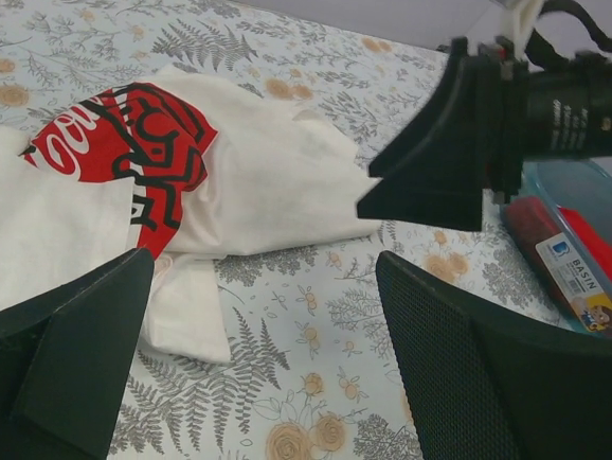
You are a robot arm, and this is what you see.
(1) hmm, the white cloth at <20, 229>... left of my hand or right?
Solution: left
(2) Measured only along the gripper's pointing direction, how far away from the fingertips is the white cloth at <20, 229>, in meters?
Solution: 0.102
